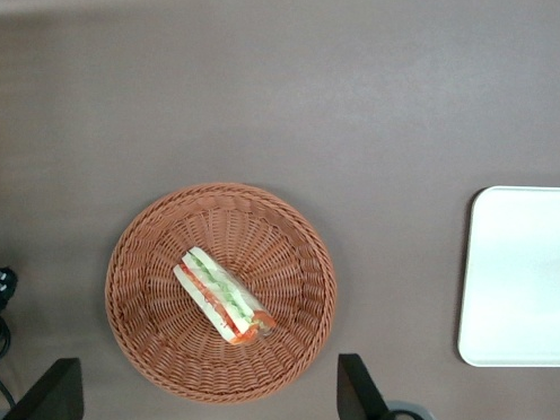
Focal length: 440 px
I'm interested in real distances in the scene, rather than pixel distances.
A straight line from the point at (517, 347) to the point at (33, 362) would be seventy centimetres long.
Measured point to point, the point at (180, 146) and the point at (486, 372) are fifty-five centimetres apart.
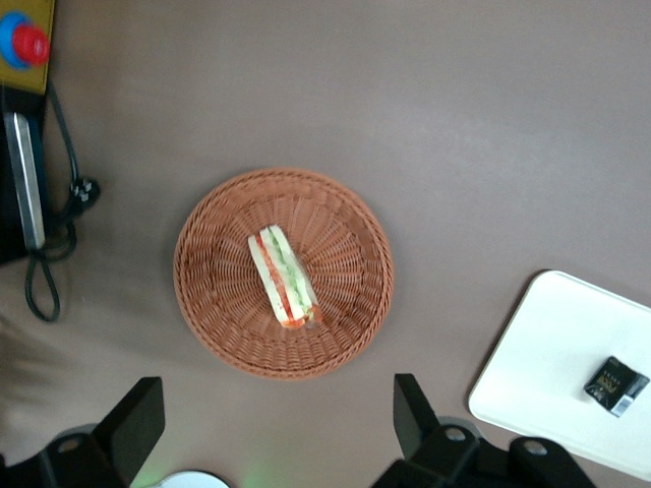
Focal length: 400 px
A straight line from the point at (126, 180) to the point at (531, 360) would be sixty-six centimetres long.
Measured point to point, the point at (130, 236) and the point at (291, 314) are twenty-eight centimetres apart.
